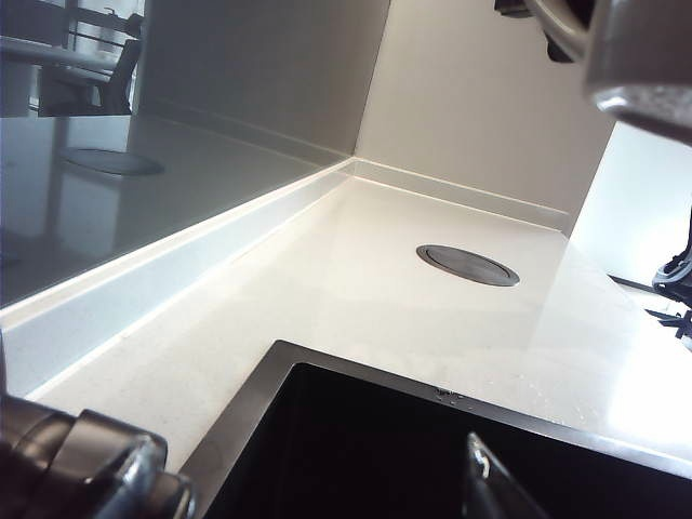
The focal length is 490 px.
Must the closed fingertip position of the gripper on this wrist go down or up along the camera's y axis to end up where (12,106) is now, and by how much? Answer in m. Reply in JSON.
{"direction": "up", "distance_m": 0.115}

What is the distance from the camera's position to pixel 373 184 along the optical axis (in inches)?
50.00

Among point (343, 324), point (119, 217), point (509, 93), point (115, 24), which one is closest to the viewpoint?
point (115, 24)

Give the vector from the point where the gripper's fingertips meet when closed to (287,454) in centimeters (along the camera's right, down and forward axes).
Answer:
(-4.4, 11.4, 29.1)

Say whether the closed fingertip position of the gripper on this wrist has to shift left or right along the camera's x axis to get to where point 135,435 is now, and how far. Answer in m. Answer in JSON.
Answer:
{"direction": "left", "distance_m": 0.059}

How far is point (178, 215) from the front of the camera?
1.490 feet

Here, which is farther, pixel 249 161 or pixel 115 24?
pixel 249 161

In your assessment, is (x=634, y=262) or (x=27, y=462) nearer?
(x=27, y=462)

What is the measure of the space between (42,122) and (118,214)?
10.2 cm

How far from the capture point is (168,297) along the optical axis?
437 mm

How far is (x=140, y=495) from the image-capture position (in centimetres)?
9.1

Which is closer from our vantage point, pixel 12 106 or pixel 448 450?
pixel 12 106

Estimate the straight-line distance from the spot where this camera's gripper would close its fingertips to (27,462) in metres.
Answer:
0.098

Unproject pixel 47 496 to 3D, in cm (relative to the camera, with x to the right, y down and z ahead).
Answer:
(-8.5, 6.5, 13.5)

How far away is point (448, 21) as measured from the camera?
1166 mm

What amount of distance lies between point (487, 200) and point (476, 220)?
0.145 metres

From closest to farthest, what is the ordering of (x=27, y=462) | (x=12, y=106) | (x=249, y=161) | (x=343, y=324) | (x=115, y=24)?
1. (x=27, y=462)
2. (x=12, y=106)
3. (x=115, y=24)
4. (x=343, y=324)
5. (x=249, y=161)

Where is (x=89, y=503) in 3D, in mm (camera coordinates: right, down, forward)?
(-42, 38, 78)

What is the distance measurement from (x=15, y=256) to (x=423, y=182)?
42.57 inches

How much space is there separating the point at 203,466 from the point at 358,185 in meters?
0.988

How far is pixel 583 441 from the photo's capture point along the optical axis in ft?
1.230

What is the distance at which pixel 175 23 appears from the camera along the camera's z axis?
0.370 meters

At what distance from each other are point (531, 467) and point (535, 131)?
3.311ft

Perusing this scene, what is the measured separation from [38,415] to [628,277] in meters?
3.832

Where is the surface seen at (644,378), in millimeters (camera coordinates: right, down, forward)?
(312, 127, 530)

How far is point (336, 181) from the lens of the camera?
110.7 centimetres

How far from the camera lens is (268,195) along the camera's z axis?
688mm
